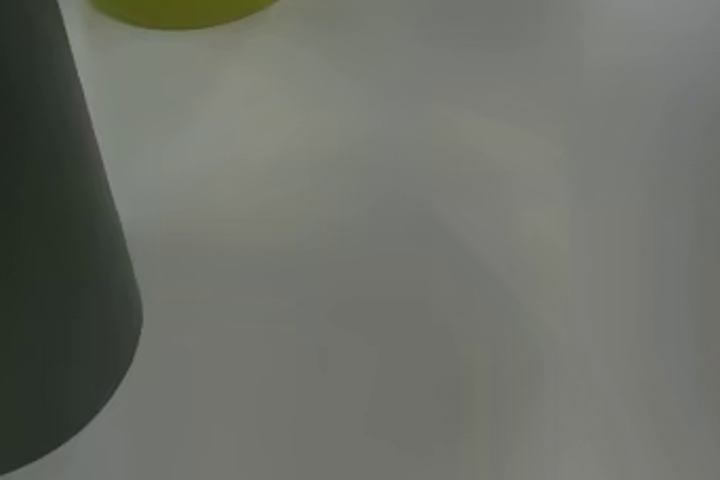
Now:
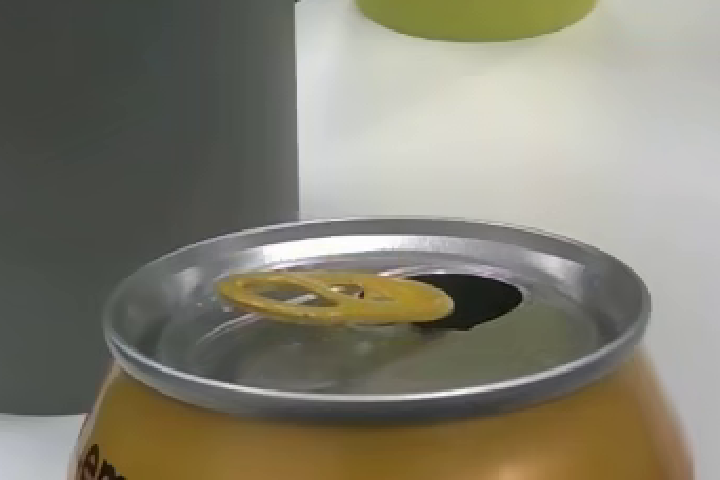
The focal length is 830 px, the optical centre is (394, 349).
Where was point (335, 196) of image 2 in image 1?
[131, 218]
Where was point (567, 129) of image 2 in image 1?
[304, 108]
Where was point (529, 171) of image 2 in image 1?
[283, 158]
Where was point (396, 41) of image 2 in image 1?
[133, 36]
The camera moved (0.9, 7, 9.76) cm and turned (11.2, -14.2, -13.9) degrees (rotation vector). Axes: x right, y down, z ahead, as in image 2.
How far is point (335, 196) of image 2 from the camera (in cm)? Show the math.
Same point in image 1: (131, 218)
Lens distortion: small
Corrected for the turn = (131, 218) rotated by (-11.2, 14.2, 13.9) degrees = (363, 351)
Parallax in y = 351 − 196 = 155 px
Pixels from centre = 351 − 349 = 2 px
Depth = (focal length × move down − pixels from centre × move ahead) / parallax = (830 × 7 − 2 × 9.76) / 155 = (5810 − 19.52) / 155 = 5790.48 / 155 = 37.4 cm
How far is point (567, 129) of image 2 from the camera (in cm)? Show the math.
Same point in image 1: (304, 108)
Lens distortion: small
Corrected for the turn = (304, 108) rotated by (-11.2, 14.2, 13.9) degrees = (549, 285)
Parallax in y = 285 − 129 = 156 px
Pixels from centre = 285 − 349 = -64 px
Depth = (focal length × move down − pixels from centre × move ahead) / parallax = (830 × 7 − (-64) × 9.76) / 156 = (5810 − (-624.64)) / 156 = 6434.64 / 156 = 41.2 cm
